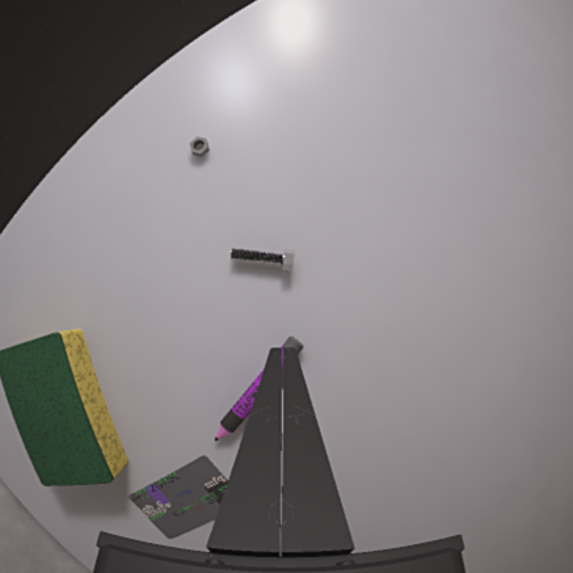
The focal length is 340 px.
The bolt @ (265, 257) has a depth from the camera of 8.6 inches.
From the viewpoint of this photo, the card @ (182, 497) is 8.7 inches away.
From the lens, the nut @ (199, 142) is about 8.9 inches away.
